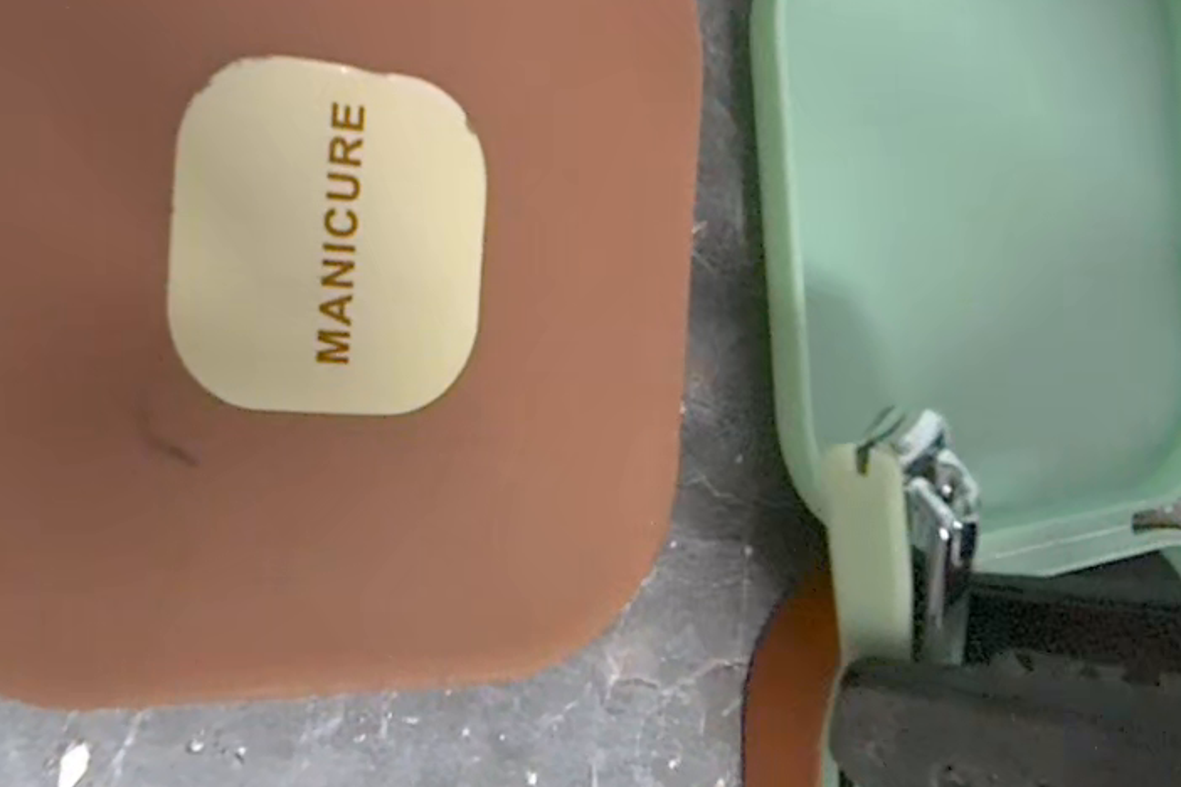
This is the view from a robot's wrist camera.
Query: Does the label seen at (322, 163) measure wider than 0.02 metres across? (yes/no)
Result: Yes.
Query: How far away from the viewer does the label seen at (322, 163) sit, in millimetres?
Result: About 137 millimetres from the camera.
